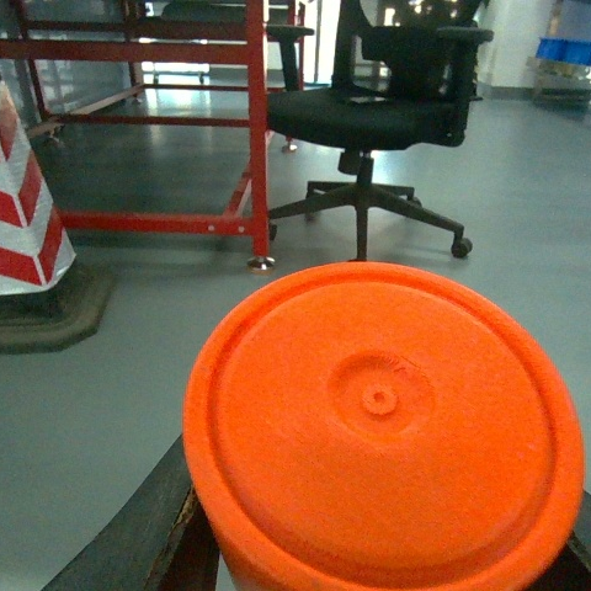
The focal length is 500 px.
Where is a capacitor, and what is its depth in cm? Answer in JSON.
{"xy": [384, 425], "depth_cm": 6.4}
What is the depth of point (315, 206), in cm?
156.5
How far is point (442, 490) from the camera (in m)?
0.061
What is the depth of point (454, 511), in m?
0.060
